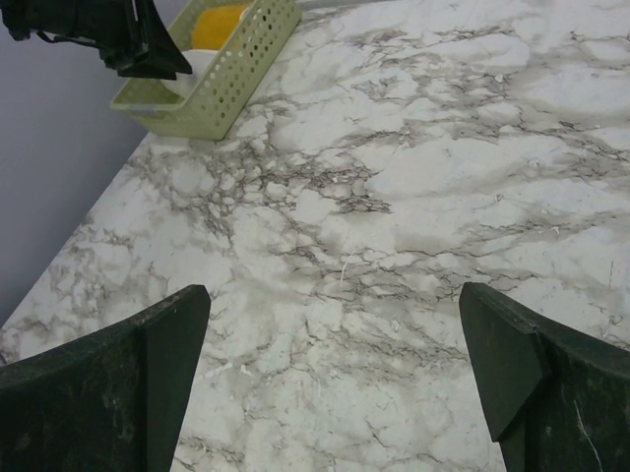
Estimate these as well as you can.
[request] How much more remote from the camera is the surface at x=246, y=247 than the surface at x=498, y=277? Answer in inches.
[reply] 6.8 inches
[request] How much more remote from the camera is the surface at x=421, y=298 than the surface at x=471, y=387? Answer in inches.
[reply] 2.2 inches
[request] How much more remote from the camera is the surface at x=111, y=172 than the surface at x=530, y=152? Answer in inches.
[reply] 16.8 inches
